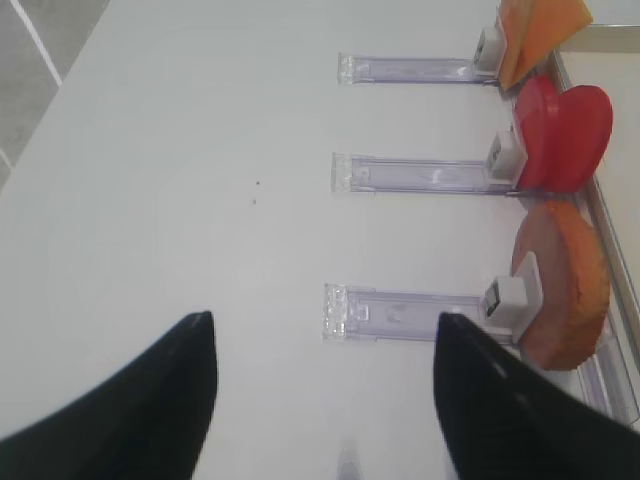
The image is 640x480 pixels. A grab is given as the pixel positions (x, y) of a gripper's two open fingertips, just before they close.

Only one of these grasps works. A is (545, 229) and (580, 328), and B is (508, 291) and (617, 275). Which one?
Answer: B

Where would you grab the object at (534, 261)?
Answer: [[513, 240], [613, 313]]

